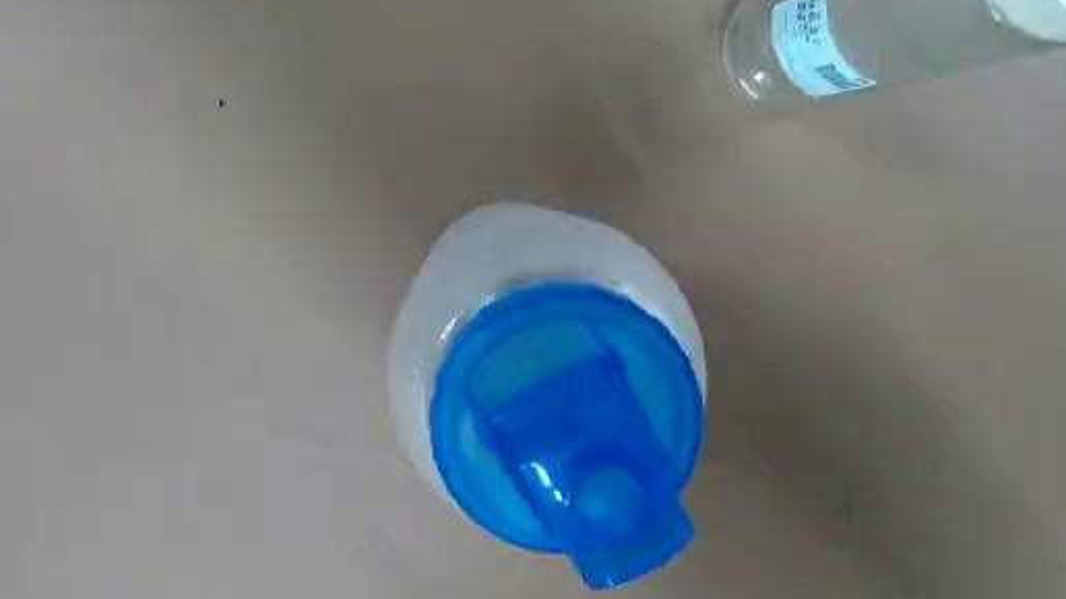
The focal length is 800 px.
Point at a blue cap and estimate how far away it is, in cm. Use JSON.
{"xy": [567, 401], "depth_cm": 17.1}
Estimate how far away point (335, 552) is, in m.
0.441
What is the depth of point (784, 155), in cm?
40.8
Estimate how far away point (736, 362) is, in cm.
43.3
